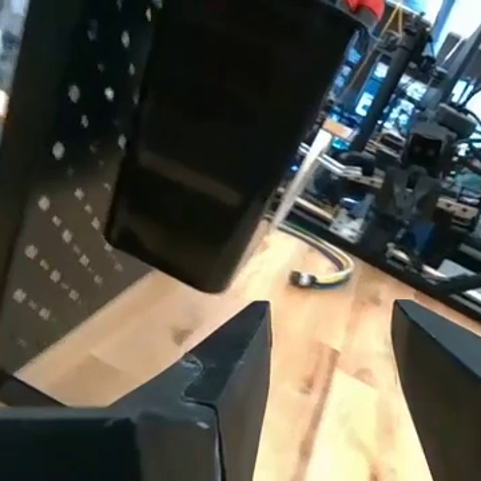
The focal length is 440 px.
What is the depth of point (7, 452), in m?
0.036
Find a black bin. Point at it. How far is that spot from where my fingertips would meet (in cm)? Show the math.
Where the fingertips would meet: at (333, 320), depth ≈ 11.0 cm
Black bin: at (246, 54), depth ≈ 16.9 cm
Forward = object depth − fingertip depth = 16.9 − 11.0 = 5.9 cm
Right of the fingertips ≈ -2.8 cm
Down from the fingertips ≈ -9.4 cm
Distance = √(forward² + right² + down²) = √(5.9² + (-2.8)² + (-9.4)²) = 11.4 cm
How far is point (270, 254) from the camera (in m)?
0.586
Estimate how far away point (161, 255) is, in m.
0.212
